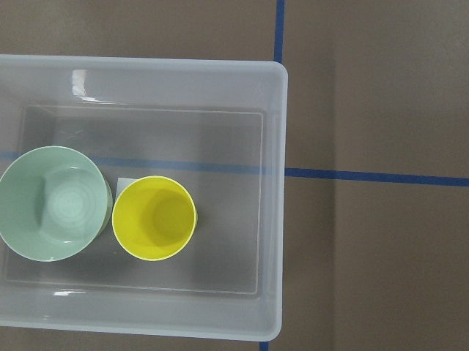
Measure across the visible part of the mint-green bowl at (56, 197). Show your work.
Physical size: about 12.0 cm
Edge pixels: (56, 146), (56, 260)
Size in the image = 260 - 146 = 114 px
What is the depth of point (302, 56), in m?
0.413
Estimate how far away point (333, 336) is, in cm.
37.3
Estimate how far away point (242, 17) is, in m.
0.420
